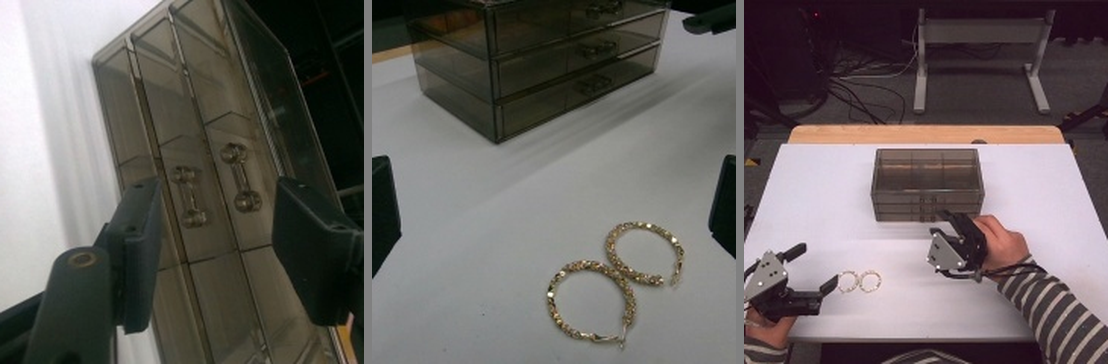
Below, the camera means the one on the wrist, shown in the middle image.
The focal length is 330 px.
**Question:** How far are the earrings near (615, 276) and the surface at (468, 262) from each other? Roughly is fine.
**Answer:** 8 cm

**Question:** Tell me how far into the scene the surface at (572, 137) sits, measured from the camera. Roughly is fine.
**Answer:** 29 cm

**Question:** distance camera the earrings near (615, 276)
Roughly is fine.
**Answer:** 18 cm

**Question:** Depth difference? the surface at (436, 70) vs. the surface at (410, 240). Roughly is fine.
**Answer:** 10 cm

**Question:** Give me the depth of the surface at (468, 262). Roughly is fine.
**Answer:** 18 cm

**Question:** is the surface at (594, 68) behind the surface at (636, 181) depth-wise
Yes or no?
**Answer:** Yes

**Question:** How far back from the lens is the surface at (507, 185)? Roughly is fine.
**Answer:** 23 cm

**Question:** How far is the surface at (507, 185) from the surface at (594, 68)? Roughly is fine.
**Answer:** 15 cm

